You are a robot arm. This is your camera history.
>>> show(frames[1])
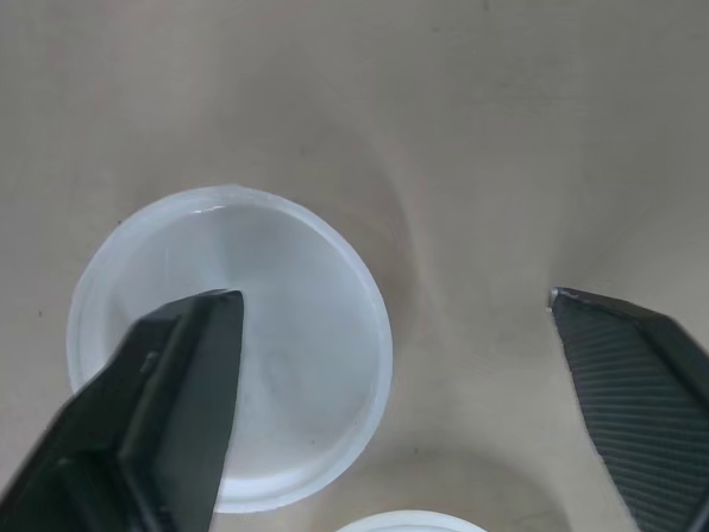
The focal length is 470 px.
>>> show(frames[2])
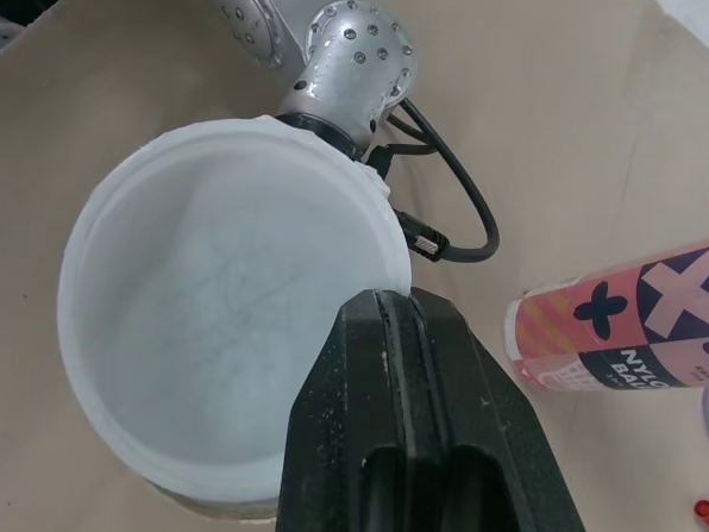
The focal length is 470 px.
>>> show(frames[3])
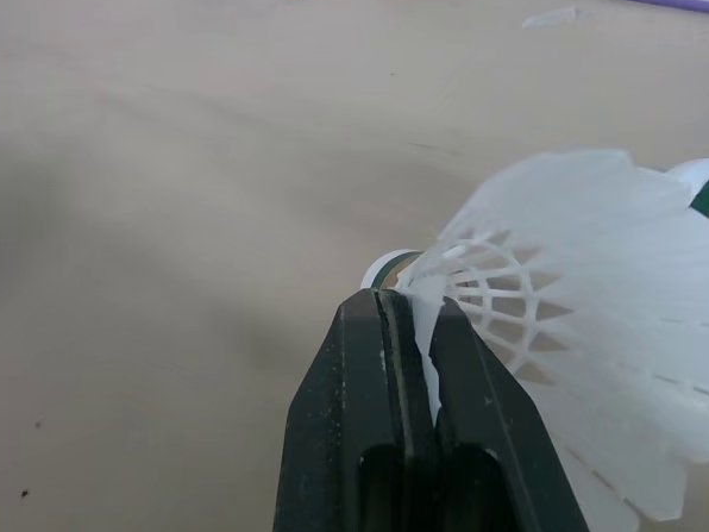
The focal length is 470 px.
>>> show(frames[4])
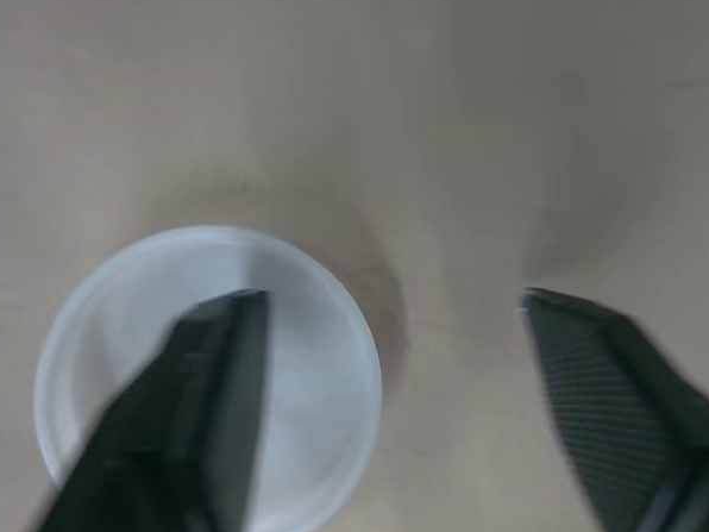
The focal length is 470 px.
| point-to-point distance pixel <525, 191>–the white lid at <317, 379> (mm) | 62 |
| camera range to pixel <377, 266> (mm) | 102 |
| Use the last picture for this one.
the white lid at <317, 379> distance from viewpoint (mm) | 104 |
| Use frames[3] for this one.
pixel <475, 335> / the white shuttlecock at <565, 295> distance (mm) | 48 |
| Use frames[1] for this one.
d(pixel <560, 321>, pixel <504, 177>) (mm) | 33 |
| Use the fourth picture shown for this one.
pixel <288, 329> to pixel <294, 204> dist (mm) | 27 |
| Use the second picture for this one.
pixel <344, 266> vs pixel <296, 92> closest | pixel <344, 266> |
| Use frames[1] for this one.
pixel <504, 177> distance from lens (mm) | 100 |
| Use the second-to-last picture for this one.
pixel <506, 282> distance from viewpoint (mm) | 115 |
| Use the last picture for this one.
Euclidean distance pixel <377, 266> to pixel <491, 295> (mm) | 27 |
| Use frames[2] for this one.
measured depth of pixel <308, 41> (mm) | 214 |
